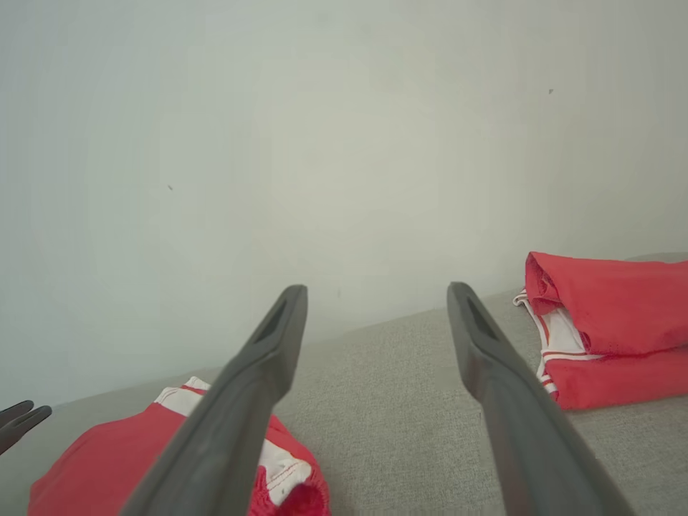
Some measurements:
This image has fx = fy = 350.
Question: How far off is point (x=145, y=67) from whoever took this picture? [cm]
Answer: about 55.4 centimeters

Question: Point (x=14, y=345) is how far from the camera? [cm]
Answer: about 74.4 centimeters

Question: Camera distance of point (x=371, y=67)? [cm]
Answer: about 50.0 centimeters

